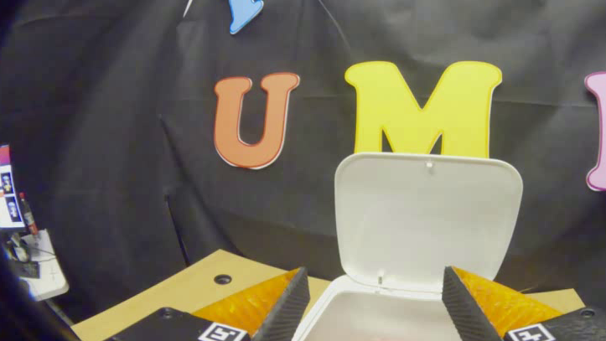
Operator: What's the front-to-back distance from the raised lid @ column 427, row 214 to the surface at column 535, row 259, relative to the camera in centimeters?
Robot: Around 16.1 cm
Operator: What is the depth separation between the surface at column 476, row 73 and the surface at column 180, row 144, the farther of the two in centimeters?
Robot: Around 45.2 cm
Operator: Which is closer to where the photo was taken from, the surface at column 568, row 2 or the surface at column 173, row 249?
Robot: The surface at column 568, row 2
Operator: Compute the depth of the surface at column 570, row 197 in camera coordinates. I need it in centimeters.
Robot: Around 34.1 cm
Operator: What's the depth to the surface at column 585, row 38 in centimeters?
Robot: Around 25.3 cm
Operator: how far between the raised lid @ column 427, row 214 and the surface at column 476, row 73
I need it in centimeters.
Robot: Around 41.0 cm
